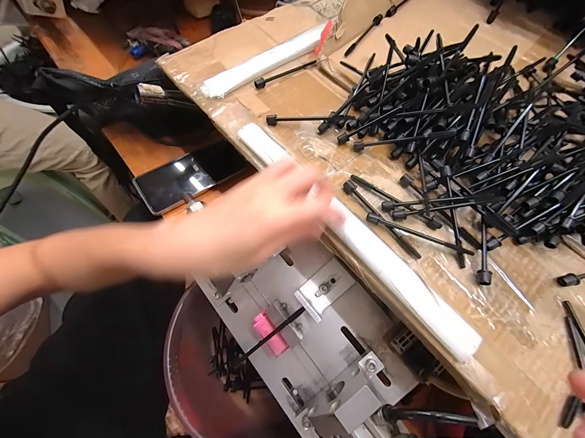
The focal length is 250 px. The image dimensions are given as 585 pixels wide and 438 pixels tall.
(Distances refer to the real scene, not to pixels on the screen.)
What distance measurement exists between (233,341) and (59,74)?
1.777 feet

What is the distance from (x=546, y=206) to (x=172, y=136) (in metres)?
0.504

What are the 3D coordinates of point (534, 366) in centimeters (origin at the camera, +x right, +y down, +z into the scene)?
(19.5, 11.9, 20.3)

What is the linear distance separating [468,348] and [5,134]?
95.0cm

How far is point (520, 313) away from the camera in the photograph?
0.221m

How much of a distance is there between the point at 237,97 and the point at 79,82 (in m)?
0.207

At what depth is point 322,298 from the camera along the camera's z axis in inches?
11.68

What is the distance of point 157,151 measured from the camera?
1.393 feet

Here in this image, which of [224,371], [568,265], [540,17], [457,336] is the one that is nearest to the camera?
[457,336]

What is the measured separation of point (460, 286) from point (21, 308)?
3.188 ft

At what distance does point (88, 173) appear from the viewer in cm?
73.6

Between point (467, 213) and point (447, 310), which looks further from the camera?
point (467, 213)

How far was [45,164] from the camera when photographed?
26.44 inches

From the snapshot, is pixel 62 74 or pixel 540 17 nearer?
pixel 62 74

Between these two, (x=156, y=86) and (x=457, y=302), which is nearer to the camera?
(x=457, y=302)

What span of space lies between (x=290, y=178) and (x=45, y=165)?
82.8 cm

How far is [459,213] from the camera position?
25.8 centimetres

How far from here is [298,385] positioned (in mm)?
284

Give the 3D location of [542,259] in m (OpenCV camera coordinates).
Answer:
(0.241, 0.039, 0.243)

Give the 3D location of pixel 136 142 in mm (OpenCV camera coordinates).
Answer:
(-264, -129, 426)

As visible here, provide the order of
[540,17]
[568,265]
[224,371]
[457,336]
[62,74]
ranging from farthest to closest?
[224,371] > [540,17] > [62,74] > [568,265] > [457,336]

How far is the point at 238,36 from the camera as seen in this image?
373mm

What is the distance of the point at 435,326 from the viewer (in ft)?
0.664
